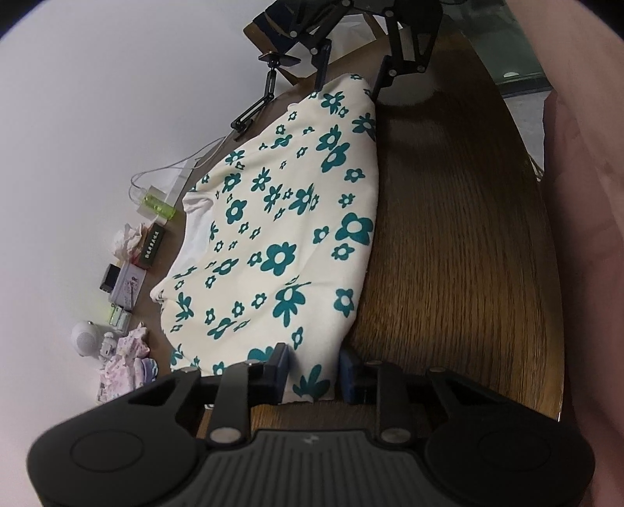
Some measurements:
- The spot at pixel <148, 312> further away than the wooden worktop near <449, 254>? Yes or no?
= yes
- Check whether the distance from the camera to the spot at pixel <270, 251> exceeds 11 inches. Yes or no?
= no
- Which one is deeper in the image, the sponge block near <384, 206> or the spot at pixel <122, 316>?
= not in this picture
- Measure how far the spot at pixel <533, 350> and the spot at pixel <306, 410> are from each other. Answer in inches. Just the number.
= 4.9
